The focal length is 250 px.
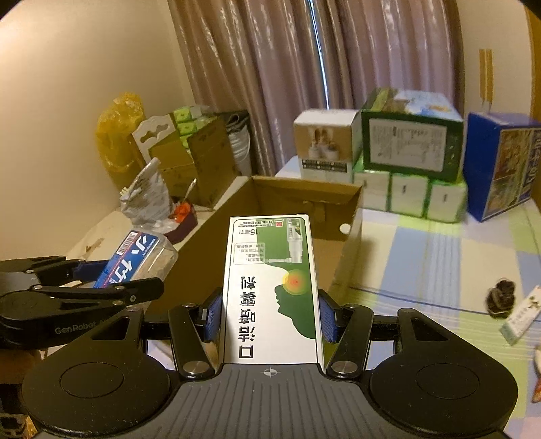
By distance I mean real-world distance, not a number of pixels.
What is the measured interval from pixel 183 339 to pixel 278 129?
1.710 metres

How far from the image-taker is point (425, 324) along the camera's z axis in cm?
7.2

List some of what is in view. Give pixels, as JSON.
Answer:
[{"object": "small white carton", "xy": [520, 319]}, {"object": "box", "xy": [352, 236]}]

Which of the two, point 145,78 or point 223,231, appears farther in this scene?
point 145,78

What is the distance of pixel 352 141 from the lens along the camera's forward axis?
493 mm

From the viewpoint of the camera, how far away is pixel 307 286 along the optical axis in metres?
0.130

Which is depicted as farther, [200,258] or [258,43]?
[258,43]

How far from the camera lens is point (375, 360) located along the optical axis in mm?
288

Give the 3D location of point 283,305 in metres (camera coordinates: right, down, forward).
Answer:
(0.008, 0.036, 0.124)

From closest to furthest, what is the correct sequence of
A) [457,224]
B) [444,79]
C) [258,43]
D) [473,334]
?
[473,334]
[457,224]
[444,79]
[258,43]

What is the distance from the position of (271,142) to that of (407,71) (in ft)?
3.367

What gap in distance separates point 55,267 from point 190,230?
956 millimetres

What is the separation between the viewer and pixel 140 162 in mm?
1267

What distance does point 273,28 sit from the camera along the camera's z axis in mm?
1156

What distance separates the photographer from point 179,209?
1.118m

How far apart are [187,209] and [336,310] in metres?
1.097

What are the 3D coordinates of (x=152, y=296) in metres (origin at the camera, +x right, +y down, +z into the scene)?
(-0.088, 0.047, 0.175)

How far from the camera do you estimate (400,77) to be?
3.375ft
